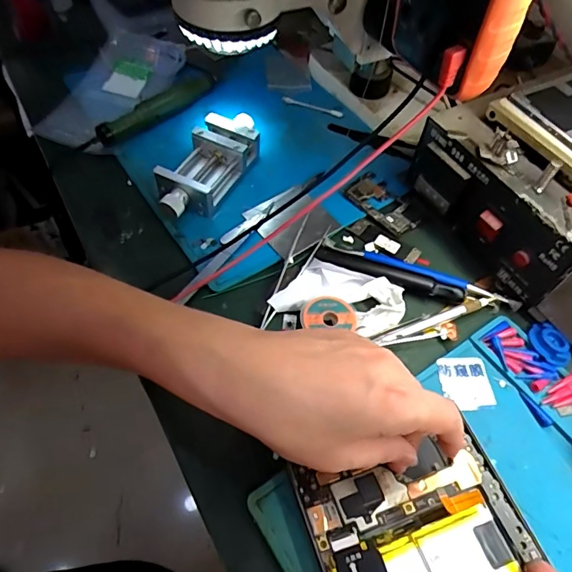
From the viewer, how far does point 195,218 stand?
41.9 cm

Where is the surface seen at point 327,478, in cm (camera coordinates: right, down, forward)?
(2.6, 12.3, 29.2)

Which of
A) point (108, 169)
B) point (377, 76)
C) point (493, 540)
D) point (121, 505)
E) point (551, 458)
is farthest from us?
point (121, 505)

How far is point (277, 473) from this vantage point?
11.74 inches

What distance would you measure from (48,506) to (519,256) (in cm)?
103.5

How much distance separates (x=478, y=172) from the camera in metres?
0.362

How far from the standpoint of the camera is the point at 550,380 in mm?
338

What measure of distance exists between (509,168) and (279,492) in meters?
0.288

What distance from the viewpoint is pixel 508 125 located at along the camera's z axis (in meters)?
0.364

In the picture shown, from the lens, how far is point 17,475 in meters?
0.980

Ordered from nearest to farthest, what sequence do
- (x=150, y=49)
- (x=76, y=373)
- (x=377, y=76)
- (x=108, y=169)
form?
(x=108, y=169) < (x=377, y=76) < (x=150, y=49) < (x=76, y=373)

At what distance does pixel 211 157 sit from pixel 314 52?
238 mm

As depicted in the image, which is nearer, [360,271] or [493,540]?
[493,540]

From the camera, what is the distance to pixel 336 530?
0.276 metres

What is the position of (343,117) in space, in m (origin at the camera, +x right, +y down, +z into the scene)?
(0.064, -0.186, 0.509)

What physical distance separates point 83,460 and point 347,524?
0.900 meters

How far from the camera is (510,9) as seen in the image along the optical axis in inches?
10.36

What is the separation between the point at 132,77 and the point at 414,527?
53.1 cm

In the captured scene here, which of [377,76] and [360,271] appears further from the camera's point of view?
[377,76]

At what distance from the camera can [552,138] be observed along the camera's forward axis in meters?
0.347

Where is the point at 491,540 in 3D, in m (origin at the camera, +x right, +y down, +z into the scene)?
(0.124, 0.155, 0.278)

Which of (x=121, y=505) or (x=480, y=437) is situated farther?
(x=121, y=505)

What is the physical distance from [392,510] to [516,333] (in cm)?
17.3
